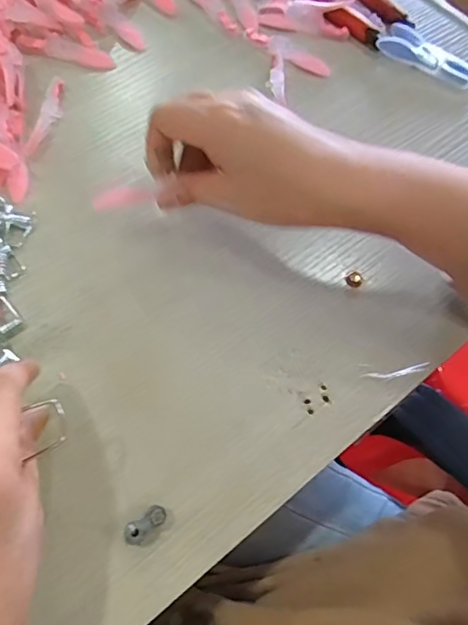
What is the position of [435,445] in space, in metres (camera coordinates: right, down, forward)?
(0.159, 0.106, 0.416)

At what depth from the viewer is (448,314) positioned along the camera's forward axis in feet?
1.091

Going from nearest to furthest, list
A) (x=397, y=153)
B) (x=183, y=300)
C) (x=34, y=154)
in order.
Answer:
(x=397, y=153), (x=183, y=300), (x=34, y=154)

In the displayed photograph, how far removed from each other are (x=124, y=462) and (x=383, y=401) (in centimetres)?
15.3

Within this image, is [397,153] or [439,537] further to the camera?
[439,537]

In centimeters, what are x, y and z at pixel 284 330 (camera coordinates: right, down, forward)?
(3.1, 1.1, 32.1)

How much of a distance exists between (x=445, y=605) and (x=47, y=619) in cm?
21.4

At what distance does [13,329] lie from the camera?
1.008 feet

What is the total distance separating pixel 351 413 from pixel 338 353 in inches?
1.47

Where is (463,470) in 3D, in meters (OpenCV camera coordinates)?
(0.176, 0.122, 0.406)

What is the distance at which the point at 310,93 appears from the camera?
41.5cm

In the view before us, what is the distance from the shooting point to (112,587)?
25.4cm

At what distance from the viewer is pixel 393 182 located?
25.1 cm

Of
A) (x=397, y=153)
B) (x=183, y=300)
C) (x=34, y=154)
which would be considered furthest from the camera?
(x=34, y=154)

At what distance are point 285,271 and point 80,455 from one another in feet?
0.559

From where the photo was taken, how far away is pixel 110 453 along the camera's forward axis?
28.2 cm

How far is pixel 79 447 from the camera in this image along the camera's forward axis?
0.921 ft

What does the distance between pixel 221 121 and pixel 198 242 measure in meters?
0.098

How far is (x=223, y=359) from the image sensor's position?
12.33 inches

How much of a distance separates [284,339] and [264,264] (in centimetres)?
5.5

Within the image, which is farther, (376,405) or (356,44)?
(356,44)

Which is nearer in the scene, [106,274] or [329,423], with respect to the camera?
[329,423]

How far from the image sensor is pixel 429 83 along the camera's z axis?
16.61 inches
